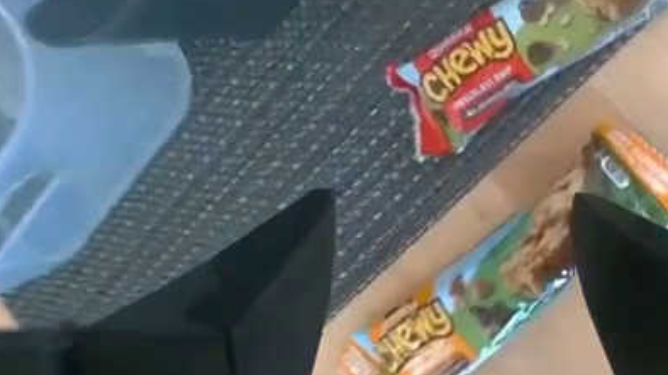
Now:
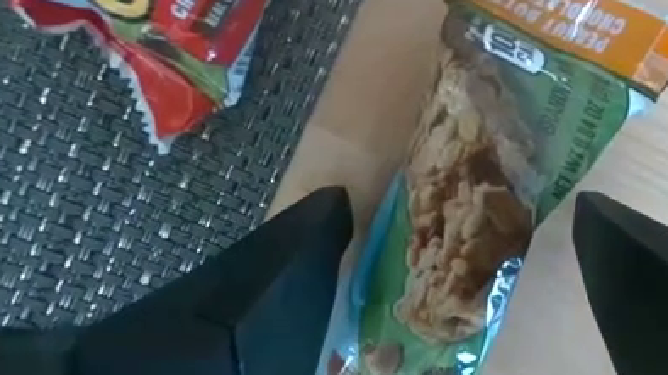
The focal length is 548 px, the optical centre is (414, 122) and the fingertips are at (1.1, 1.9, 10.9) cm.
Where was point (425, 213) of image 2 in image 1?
[535, 228]
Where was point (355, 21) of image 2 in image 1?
[532, 133]
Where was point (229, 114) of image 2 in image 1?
[455, 155]
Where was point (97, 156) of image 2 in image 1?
[383, 149]
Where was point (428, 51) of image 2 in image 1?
[570, 156]
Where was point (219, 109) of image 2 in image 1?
[452, 151]
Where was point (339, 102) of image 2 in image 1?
[506, 170]
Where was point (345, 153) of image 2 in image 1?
[498, 196]
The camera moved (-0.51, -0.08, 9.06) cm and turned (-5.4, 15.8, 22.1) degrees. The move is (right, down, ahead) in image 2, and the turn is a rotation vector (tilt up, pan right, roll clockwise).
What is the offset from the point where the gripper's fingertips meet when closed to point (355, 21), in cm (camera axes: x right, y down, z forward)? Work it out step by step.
In image 1: (532, 133)
Lens distortion: small
With the camera's turn undone = (532, 133) rotated by (5.4, -15.8, -22.1) degrees = (369, 67)
Shift in y = 67 - 21 = 46 px
Pixels from centre = 67 - 122 = -55 px
Depth = (focal length · move down - pixels from centre · move ahead) / shift = (548 · (-0.08) - (-55) · 9.06) / 46 = (-43.84 - (-498.3)) / 46 = 454.46 / 46 = 9.9 cm
Right of the camera = (x - centre x) · depth / focal length = (355 - 414) · 9.9 / 548 = -1.1 cm
Down from the camera = (y - centre y) · depth / focal length = (21 - 122) · 9.9 / 548 = -1.8 cm
Offset = (right, down, depth) - fingertips = (-1.1, -1.8, 9.9) - (1.1, 1.9, 10.9) = (-2.2, -3.7, -1.0) cm
Between the fingers? no
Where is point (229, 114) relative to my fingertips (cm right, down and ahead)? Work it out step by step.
In image 1: (455, 155)
Lens distortion: small
With the camera's turn undone = (455, 155) rotated by (5.4, -15.8, -22.1) degrees = (306, 116)
Shift in x = 306 - 229 = 77 px
Pixels from centre = 306 - 414 = -108 px
Depth = (focal length · move right - pixels from centre · move ahead) / shift = (548 · (-0.51) - (-108) · 9.06) / 77 = (-279.48 - (-978.48)) / 77 = 699 / 77 = 9.1 cm
Right of the camera = (x - centre x) · depth / focal length = (229 - 414) · 9.1 / 548 = -3.1 cm
Down from the camera = (y - centre y) · depth / focal length = (114 - 122) · 9.1 / 548 = -0.1 cm
Offset = (right, down, depth) - fingertips = (-3.1, -0.1, 9.1) - (1.1, 1.9, 10.9) = (-4.2, -2.0, -1.8) cm
Between the fingers? no
